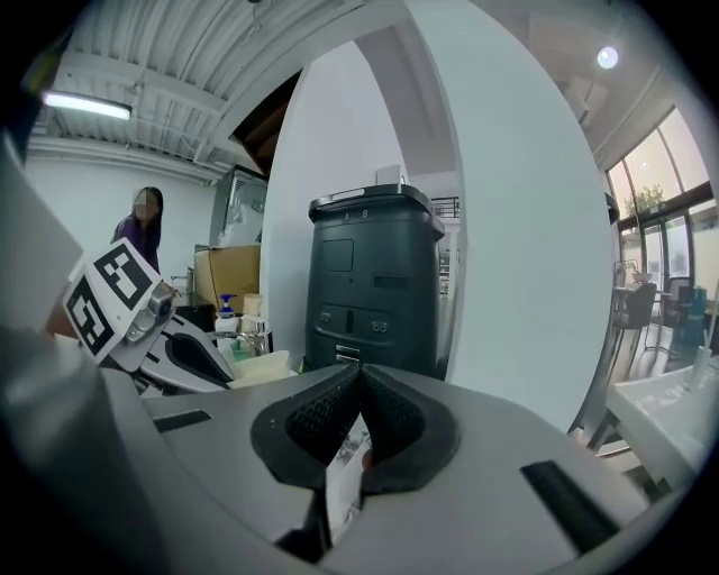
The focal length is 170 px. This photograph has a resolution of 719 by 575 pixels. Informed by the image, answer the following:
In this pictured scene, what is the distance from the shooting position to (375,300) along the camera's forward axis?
1.934 feet

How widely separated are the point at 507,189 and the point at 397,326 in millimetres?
491

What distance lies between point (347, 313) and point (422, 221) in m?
0.438

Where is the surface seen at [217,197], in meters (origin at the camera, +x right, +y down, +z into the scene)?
(-1.510, -0.899, 1.358)

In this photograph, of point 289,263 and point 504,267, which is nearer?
point 504,267

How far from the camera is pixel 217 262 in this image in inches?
25.22

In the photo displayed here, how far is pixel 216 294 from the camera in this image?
65.1cm

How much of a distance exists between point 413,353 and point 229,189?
6.168ft

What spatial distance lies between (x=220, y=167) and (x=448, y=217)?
5.550 meters

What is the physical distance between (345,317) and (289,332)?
16.32 inches

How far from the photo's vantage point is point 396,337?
565 millimetres

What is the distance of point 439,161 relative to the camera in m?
4.050

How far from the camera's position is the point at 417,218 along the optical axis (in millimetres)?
562

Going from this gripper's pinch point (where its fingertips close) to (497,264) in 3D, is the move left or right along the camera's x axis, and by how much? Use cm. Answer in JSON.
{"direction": "right", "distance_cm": 16.5}

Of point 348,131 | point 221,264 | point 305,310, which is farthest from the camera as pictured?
point 348,131

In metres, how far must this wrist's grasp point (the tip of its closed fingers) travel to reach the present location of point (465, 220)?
0.204

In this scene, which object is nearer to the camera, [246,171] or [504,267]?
[504,267]

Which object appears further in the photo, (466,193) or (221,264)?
(221,264)

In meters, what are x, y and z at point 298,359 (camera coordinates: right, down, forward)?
(-0.365, 0.452, 0.905)

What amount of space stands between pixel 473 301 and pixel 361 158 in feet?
5.632

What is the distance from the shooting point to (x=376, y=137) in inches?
66.05

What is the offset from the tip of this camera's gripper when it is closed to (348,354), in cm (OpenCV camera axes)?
(-4.1, 23.0, 52.9)

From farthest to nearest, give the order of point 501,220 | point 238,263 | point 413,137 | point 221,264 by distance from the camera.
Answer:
1. point 413,137
2. point 238,263
3. point 221,264
4. point 501,220

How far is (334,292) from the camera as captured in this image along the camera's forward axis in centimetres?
66.7

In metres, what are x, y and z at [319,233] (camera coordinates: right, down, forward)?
(-0.181, -0.216, 0.715)

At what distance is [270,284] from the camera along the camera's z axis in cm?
76.0

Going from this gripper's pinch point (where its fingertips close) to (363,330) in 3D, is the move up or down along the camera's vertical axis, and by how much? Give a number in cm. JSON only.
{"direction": "down", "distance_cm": 12.5}
